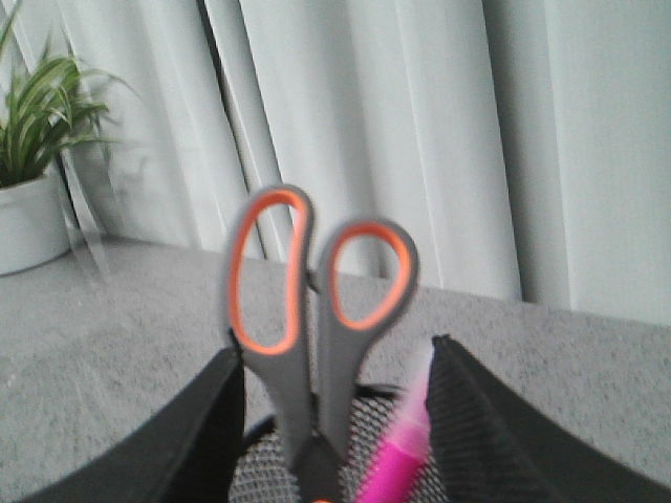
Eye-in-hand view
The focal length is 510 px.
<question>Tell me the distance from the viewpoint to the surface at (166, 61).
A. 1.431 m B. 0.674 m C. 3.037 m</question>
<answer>B</answer>
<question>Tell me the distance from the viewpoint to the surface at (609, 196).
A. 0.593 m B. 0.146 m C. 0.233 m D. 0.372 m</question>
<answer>D</answer>
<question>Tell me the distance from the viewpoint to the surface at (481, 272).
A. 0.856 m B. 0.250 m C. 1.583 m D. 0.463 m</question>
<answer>D</answer>
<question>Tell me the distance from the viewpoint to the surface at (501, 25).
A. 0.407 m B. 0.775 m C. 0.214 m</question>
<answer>A</answer>
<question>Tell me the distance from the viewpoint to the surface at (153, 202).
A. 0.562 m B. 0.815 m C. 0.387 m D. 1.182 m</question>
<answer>B</answer>
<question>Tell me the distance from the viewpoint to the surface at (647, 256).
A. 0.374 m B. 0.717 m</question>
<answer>A</answer>
